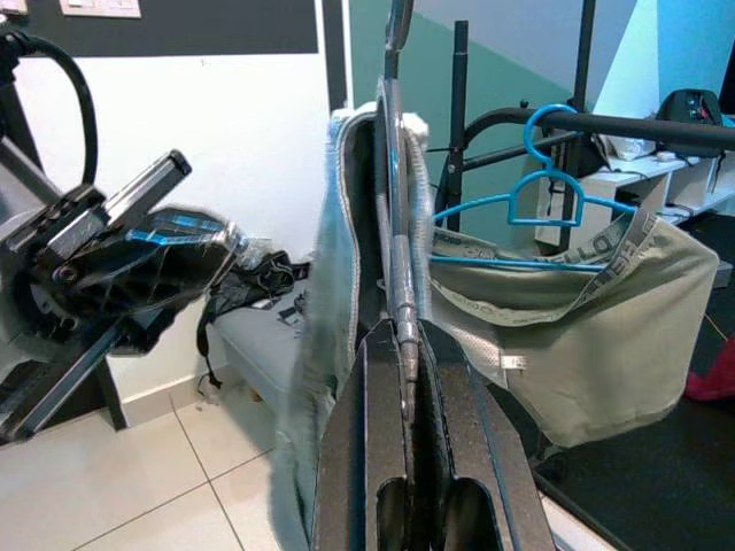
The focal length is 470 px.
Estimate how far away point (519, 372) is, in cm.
53.1
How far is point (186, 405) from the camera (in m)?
1.480
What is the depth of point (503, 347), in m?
0.537
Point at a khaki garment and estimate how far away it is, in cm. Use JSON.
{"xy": [590, 349], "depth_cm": 49.4}
